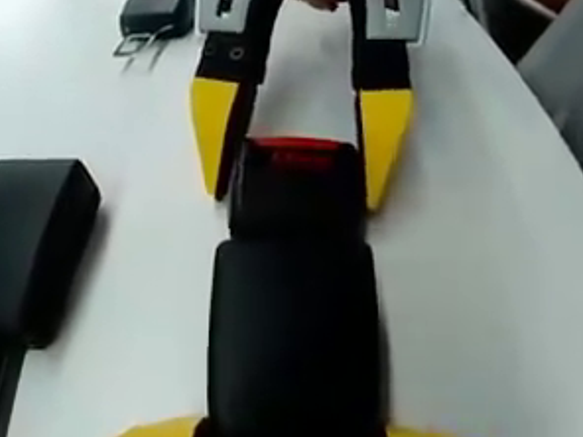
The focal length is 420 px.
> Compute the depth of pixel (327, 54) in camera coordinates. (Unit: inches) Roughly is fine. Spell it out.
ten inches
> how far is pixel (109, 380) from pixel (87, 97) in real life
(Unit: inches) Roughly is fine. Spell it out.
seven inches
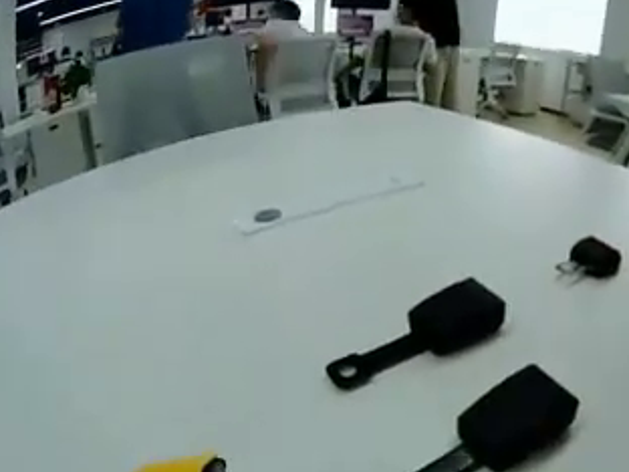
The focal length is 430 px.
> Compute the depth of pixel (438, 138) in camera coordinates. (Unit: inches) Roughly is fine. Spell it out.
thirty-four inches
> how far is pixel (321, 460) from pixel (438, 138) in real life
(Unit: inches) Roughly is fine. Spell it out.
thirty inches
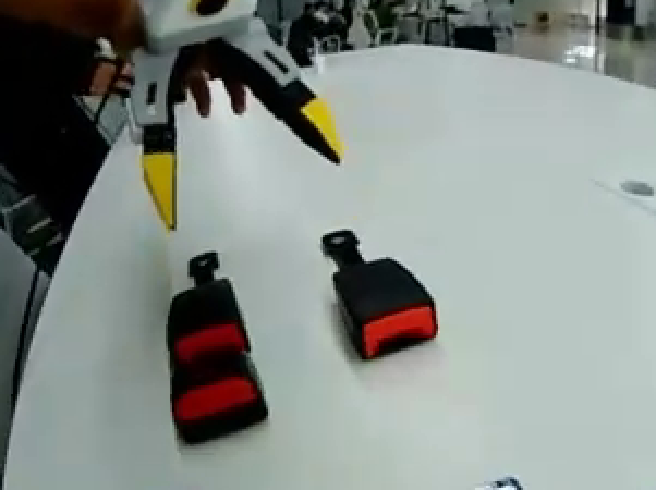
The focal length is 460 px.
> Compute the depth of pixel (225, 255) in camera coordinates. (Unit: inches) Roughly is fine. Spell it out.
sixteen inches
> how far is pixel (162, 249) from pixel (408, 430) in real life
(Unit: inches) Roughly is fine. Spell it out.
twelve inches
